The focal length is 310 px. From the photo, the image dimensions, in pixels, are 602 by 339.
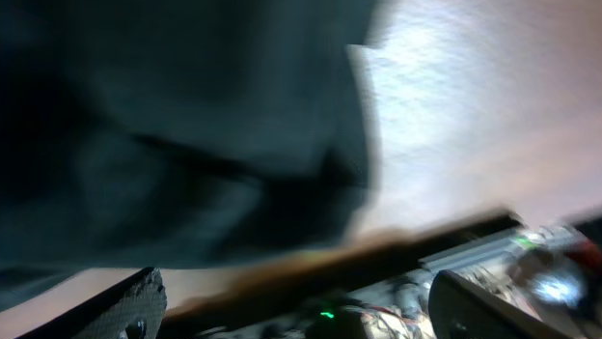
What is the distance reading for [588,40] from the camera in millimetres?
193

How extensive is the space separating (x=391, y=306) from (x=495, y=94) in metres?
0.223

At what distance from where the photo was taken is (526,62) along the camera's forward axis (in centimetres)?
19.3

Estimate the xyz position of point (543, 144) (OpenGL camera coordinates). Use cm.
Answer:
(19.9, 2.1, -25.7)

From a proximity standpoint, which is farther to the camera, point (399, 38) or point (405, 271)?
point (405, 271)

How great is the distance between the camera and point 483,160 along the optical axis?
0.251 m

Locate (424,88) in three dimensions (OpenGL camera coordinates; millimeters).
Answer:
(73, 48, -187)

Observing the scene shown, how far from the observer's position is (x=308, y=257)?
281mm

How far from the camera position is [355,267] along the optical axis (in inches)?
11.77

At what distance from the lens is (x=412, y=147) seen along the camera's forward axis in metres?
0.219

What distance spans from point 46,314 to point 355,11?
30.9cm

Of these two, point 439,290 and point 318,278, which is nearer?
point 439,290

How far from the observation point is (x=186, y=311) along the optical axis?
0.972ft

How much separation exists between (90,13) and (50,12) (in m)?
0.013

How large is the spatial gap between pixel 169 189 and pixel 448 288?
5.43 inches

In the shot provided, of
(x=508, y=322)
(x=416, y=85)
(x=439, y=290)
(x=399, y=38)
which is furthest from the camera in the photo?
(x=416, y=85)

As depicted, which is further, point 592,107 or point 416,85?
point 592,107

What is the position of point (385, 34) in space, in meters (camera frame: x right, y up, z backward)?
(0.042, 0.068, -0.157)

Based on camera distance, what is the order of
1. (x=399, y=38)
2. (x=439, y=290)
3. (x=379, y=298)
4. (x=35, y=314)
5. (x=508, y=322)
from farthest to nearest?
(x=379, y=298) > (x=35, y=314) > (x=399, y=38) > (x=439, y=290) > (x=508, y=322)

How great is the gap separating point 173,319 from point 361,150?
24.9 centimetres

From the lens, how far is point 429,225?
0.300m

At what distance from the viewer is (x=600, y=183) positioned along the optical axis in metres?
0.329

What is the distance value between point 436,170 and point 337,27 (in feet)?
0.502
